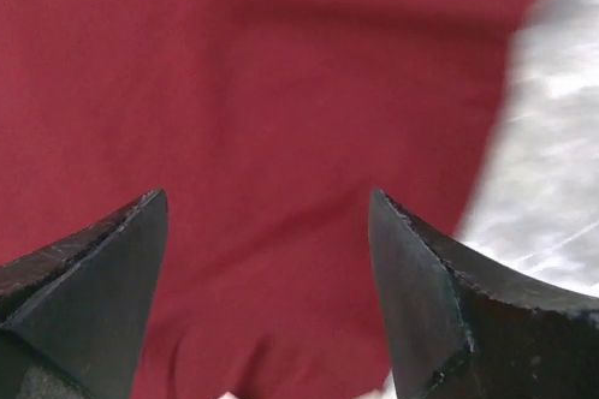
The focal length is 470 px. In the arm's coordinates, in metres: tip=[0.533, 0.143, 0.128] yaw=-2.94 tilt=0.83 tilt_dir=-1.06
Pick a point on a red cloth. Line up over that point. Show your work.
Red cloth: at (274, 48)
Spot straight below the gripper: (340, 160)
Offset right in the picture ≈ -0.035 m
Offset up in the picture ≈ 0.059 m
Picture right, in the arm's axes = (cos(yaw), sin(yaw)) = (cos(-2.94), sin(-2.94)) = (-0.980, -0.200)
Picture up, in the arm's axes = (-sin(yaw), cos(yaw)) = (0.200, -0.980)
Move = offset right × picture right + offset up × picture up = -0.035 × (-0.980, -0.200) + 0.059 × (0.200, -0.980) = (0.046, -0.051) m
New position = tip + move = (0.533, 0.143) + (0.046, -0.051) = (0.579, 0.092) m
Distance to move = √(0.046² + (-0.051)²) = 0.069 m
Lined up already (within 0.02 m)? 0.069 ≥ 0.02, so no
